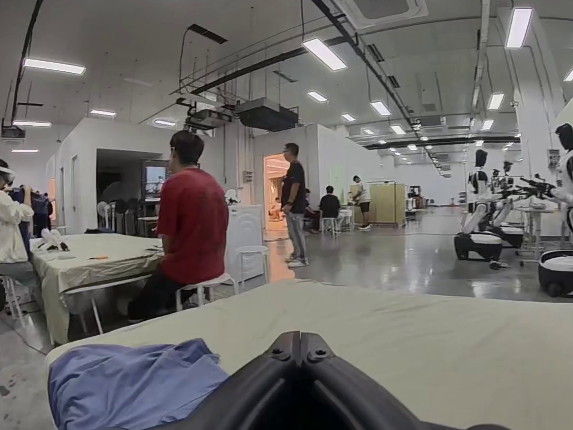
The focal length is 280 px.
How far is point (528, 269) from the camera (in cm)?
264.2
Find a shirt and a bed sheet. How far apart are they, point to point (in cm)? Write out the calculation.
Shirt: pixel (192, 205), depth ~ 134.4 cm
Bed sheet: pixel (131, 256), depth ~ 152.6 cm
Difference across the image ~ 59.7 cm
Depth difference = 152.6 - 134.4 = 18.2 cm
Straight-line distance = sqrt(difference across the image**2 + depth difference**2) = sqrt(59.7**2 + 18.2**2) = 62.4 cm
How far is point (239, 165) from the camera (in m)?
8.062
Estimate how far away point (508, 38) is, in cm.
301.8
